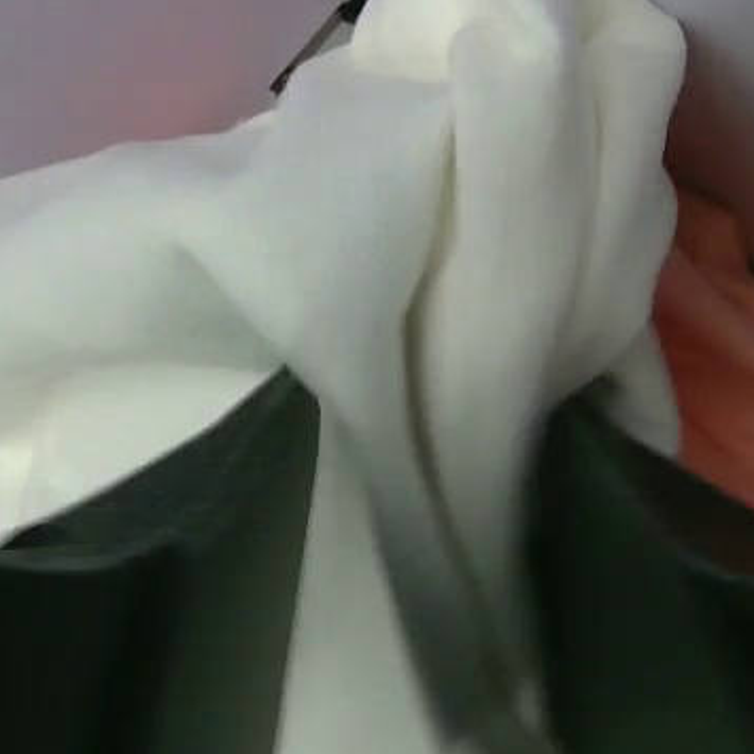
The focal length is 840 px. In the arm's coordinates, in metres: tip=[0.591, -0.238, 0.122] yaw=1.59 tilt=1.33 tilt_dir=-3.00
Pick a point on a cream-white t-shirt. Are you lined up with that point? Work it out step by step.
Cream-white t-shirt: pixel (449, 207)
Spot straight below the gripper: (414, 383)
Error right in the image ~ 0.018 m
Error up in the image ~ 0.018 m
Image right, in the arm's axes = (cos(yaw), sin(yaw)) = (cos(1.59), sin(1.59)) = (-0.019, 1.000)
Image up, in the arm's axes = (-sin(yaw), cos(yaw)) = (-1.000, -0.019)
Move = error right * image right + error up * image up = 0.018 * (-0.019, 1.000) + 0.018 * (-1.000, -0.019) = (-0.018, 0.018) m
Target = tip + move = (0.591, -0.238) + (-0.018, 0.018) = (0.573, -0.220) m
Distance to move = sqrt((-0.018)**2 + 0.018**2) = 0.025 m
Lined up (within 0.02 m)? 0.025 >= 0.02, so no
